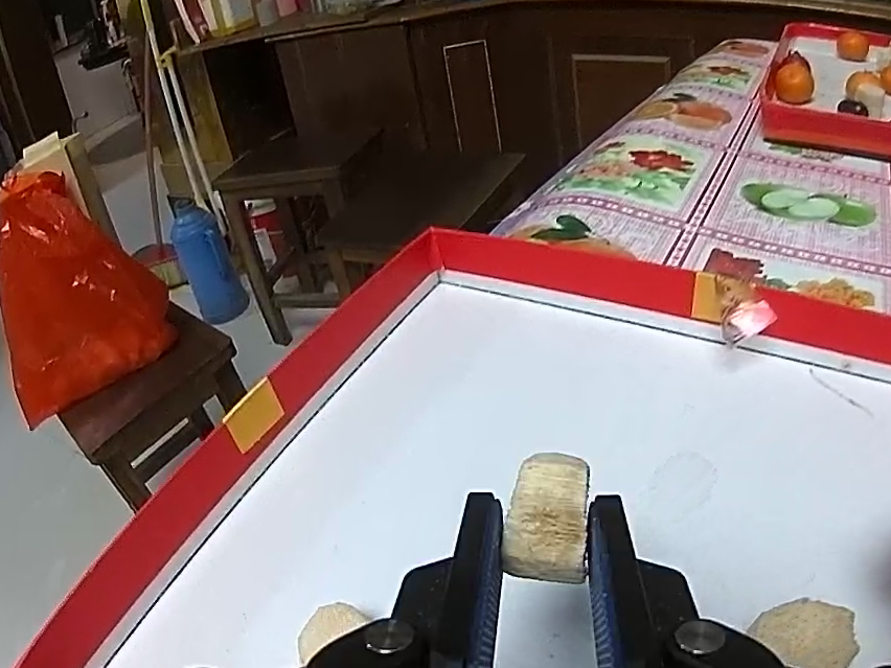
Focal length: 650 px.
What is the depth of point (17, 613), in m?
0.940
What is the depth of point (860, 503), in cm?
19.3
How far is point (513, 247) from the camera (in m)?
0.284
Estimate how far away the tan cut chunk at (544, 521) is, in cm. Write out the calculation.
True size: about 2.5 cm
Edge pixels: (543, 579), (547, 453)
Apparent size = sqrt((547 - 543)^2 + (579 - 453)^2) = 126 px
Depth = focal length * true size / apparent size = 650 * 2.5 / 126 = 12.9 cm
